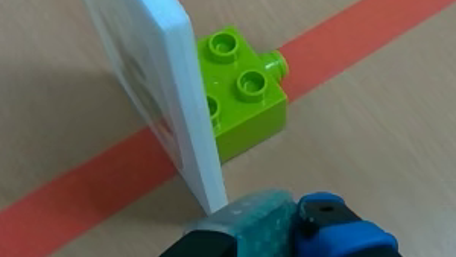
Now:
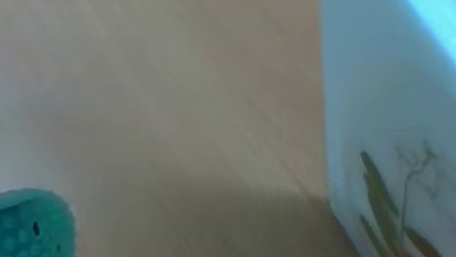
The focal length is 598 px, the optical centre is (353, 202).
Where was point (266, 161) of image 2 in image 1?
[69, 46]
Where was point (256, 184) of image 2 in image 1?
[59, 64]
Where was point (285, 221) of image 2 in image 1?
[82, 91]
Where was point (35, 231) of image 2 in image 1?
moved
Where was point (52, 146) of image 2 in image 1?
out of view
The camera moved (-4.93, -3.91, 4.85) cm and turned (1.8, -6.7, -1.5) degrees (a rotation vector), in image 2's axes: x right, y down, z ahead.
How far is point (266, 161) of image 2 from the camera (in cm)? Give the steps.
Match in image 1: (69, 46)
Lens distortion: small
With the camera's turn undone = (69, 46) rotated by (-1.8, 6.7, 1.5) degrees = (156, 66)
Disparity in x = 156 - 266 = -110 px
Pixels from centre = 156 - 353 = -197 px
Depth = (focal length * move right - pixels from centre * move ahead) / disparity = (598 * (-4.93) - (-197) * 4.85) / (-110) = (-2948.14 - (-955.45)) / (-110) = -1992.69 / (-110) = 18.1 cm
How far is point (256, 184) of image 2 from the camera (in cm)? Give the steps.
Match in image 1: (59, 64)
Lens distortion: small
With the camera's turn undone = (59, 64) rotated by (-1.8, 6.7, 1.5) degrees = (146, 83)
Disparity in x = 146 - 256 = -110 px
Pixels from centre = 146 - 353 = -207 px
Depth = (focal length * move right - pixels from centre * move ahead) / disparity = (598 * (-4.93) - (-207) * 4.85) / (-110) = (-2948.14 - (-1003.95)) / (-110) = -1944.19 / (-110) = 17.7 cm
